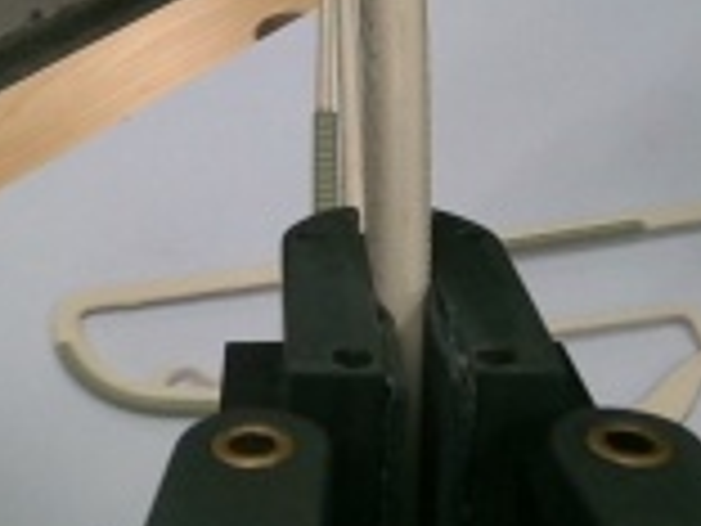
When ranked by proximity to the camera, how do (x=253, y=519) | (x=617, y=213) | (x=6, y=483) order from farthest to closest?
1. (x=617, y=213)
2. (x=6, y=483)
3. (x=253, y=519)

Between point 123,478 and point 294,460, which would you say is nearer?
point 294,460

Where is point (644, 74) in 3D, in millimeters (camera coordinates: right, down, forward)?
(169, -110, 575)

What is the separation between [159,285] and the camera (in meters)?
0.448

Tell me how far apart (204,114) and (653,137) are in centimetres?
24.5

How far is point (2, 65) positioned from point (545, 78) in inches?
47.67

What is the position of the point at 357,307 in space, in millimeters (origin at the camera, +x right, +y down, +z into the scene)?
(0, 4, 86)

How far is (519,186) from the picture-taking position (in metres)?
0.506

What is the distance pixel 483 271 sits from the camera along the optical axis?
95 millimetres

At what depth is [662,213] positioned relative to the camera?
0.493 meters

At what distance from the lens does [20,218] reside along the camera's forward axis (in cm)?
47.7

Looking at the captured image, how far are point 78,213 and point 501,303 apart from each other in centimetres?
42.3

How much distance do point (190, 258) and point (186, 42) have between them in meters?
0.211

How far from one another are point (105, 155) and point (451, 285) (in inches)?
17.62

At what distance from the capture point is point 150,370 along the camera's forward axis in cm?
41.9

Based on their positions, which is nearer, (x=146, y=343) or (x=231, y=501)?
(x=231, y=501)

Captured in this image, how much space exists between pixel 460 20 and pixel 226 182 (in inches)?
7.92

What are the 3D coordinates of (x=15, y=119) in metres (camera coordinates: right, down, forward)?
(-0.198, -0.085, 0.560)

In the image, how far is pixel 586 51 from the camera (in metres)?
0.589

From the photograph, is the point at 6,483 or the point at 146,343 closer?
the point at 6,483

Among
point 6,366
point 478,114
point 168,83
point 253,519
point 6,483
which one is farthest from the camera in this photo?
point 168,83

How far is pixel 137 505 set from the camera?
37.6 centimetres

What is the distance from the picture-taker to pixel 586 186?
0.508 meters
